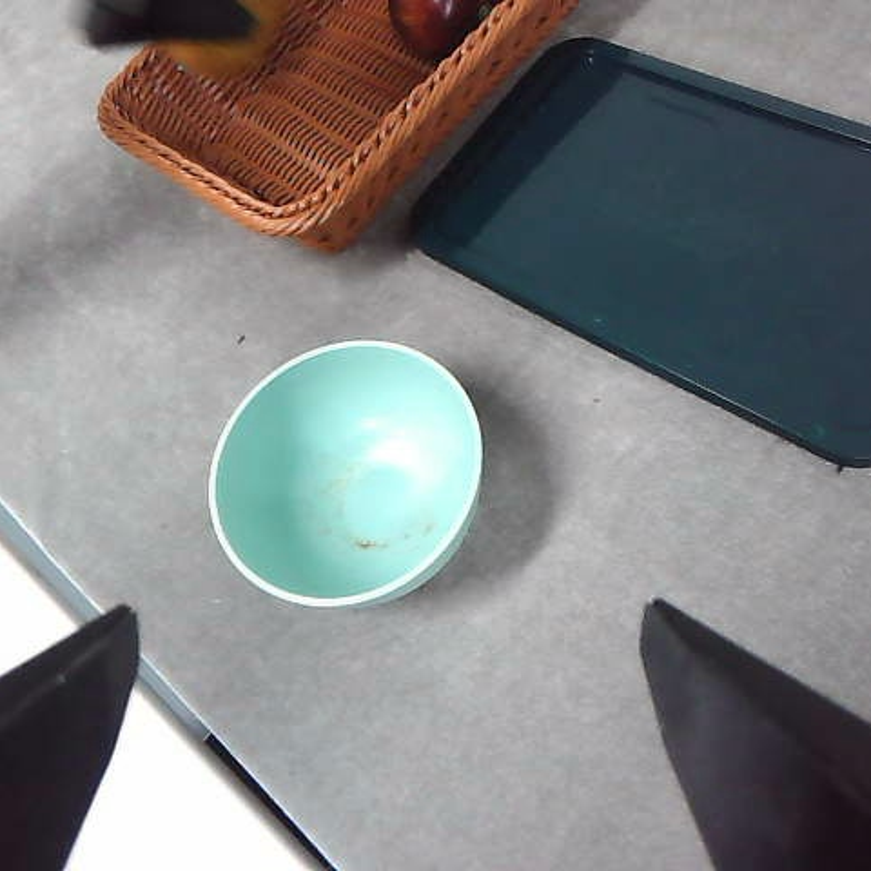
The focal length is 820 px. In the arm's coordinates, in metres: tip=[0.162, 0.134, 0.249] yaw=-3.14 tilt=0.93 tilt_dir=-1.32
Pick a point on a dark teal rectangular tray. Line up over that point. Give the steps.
Dark teal rectangular tray: pixel (752, 244)
Going straight down, the gripper lands at: (570, 797)
Gap right in the image ≈ 0.108 m
Gap up in the image ≈ 0.237 m
Image right, in the arm's axes = (cos(yaw), sin(yaw)) = (cos(-3.14), sin(-3.14)) = (-1.000, -0.002)
Image up, in the arm's axes = (-sin(yaw), cos(yaw)) = (0.002, -1.000)
Move = gap right × image right + gap up × image up = 0.108 × (-1.000, -0.002) + 0.237 × (0.002, -1.000) = (-0.108, -0.237) m
Target = tip + move = (0.162, 0.134) + (-0.108, -0.237) = (0.054, -0.103) m
Length of the move = √((-0.108)² + (-0.237)²) = 0.260 m
Lined up already (within 0.02 m)? 0.260 ≥ 0.02, so no
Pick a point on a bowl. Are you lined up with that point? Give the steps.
Bowl: pixel (345, 470)
Going straight down, the gripper lands at: (570, 797)
Gap right in the image ≈ -0.093 m
Gap up in the image ≈ 0.146 m
Image right, in the arm's axes = (cos(yaw), sin(yaw)) = (cos(-3.14), sin(-3.14)) = (-1.000, -0.002)
Image up, in the arm's axes = (-sin(yaw), cos(yaw)) = (0.002, -1.000)
Move = gap right × image right + gap up × image up = -0.093 × (-1.000, -0.002) + 0.146 × (0.002, -1.000) = (0.093, -0.146) m
Target = tip + move = (0.162, 0.134) + (0.093, -0.146) = (0.255, -0.012) m
Length of the move = √(0.093² + (-0.146)²) = 0.173 m
Lined up (within 0.02 m)? 0.173 ≥ 0.02, so no
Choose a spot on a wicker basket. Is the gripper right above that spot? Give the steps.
Wicker basket: pixel (300, 144)
Going straight down, the gripper lands at: (570, 797)
Gap right in the image ≈ -0.121 m
Gap up in the image ≈ 0.359 m
Image right, in the arm's axes = (cos(yaw), sin(yaw)) = (cos(-3.14), sin(-3.14)) = (-1.000, -0.002)
Image up, in the arm's axes = (-sin(yaw), cos(yaw)) = (0.002, -1.000)
Move = gap right × image right + gap up × image up = -0.121 × (-1.000, -0.002) + 0.359 × (0.002, -1.000) = (0.122, -0.359) m
Target = tip + move = (0.162, 0.134) + (0.122, -0.359) = (0.284, -0.225) m
Length of the move = √(0.122² + (-0.359)²) = 0.379 m
Lined up (within 0.02 m)? 0.379 ≥ 0.02, so no
